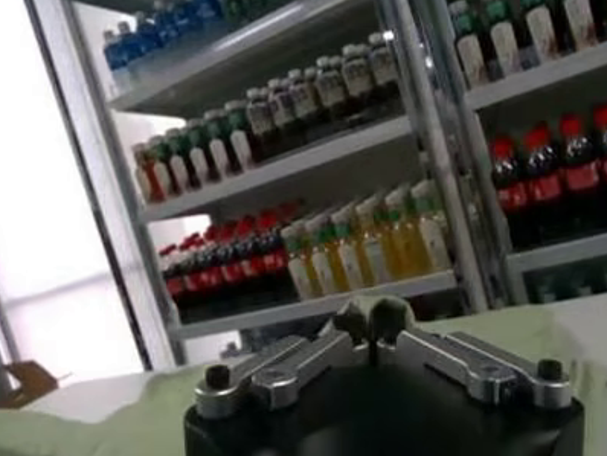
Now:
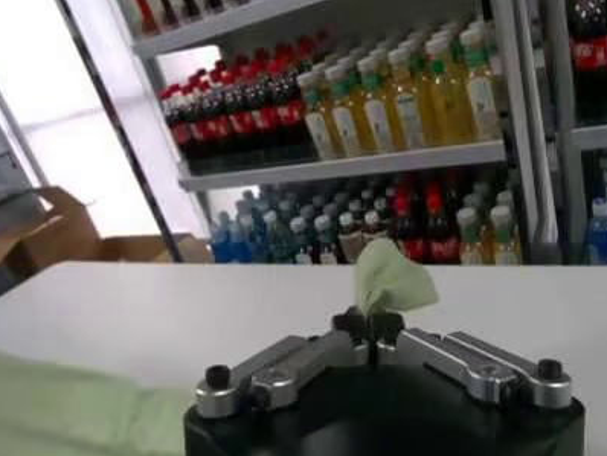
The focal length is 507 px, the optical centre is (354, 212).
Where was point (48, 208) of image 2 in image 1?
[15, 386]
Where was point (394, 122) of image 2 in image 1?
[363, 262]
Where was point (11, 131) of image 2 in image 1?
out of view
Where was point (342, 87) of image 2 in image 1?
[318, 237]
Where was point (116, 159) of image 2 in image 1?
[97, 329]
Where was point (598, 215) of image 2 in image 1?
hidden
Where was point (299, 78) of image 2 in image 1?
[282, 231]
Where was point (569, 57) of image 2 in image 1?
[498, 204]
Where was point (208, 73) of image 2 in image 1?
[202, 235]
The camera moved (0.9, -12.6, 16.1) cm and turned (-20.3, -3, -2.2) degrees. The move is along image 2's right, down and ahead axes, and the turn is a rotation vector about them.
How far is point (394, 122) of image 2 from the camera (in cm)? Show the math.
Same point in image 1: (363, 262)
Lens distortion: small
With the camera's turn undone = (363, 262) rotated by (20.3, 3, 2.2) degrees = (392, 80)
Shift in y = 80 - 122 = -42 px
Pixels from centre = 80 - 212 = -132 px
Depth = (focal length · move down - pixels from centre · move ahead) / shift = (507 · (-12.6) - (-132) · 16.1) / (-42) = (-6388.2 - (-2125.2)) / (-42) = -4263 / (-42) = 101.5 cm
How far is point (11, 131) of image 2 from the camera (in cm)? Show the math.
Same point in image 1: out of view, so can't triangulate
Estimated depth ≈ 282.0 cm
